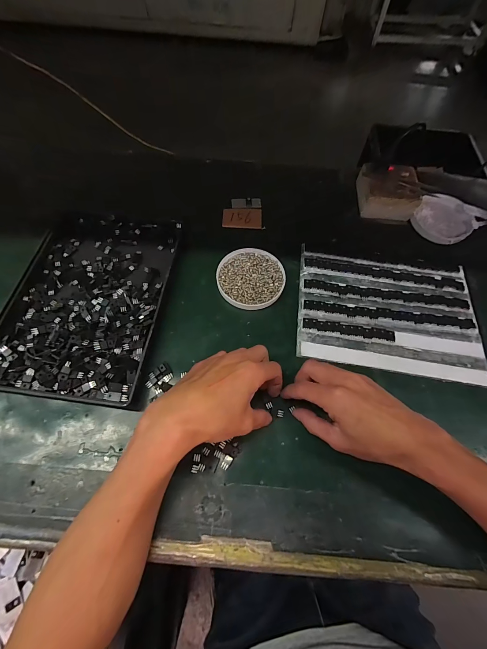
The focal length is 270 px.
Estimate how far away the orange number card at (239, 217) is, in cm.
46.7
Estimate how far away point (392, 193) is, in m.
0.45
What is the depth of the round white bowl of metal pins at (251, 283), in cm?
40.2
